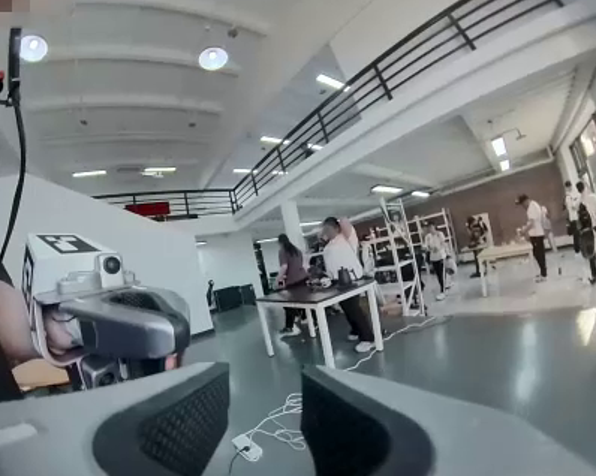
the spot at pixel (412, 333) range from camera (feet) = 7.2
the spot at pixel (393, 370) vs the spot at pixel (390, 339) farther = spot at pixel (390, 339)
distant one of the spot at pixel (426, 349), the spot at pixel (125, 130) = spot at pixel (125, 130)
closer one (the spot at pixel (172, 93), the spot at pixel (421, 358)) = spot at pixel (421, 358)
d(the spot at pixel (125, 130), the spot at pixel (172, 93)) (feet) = 6.1
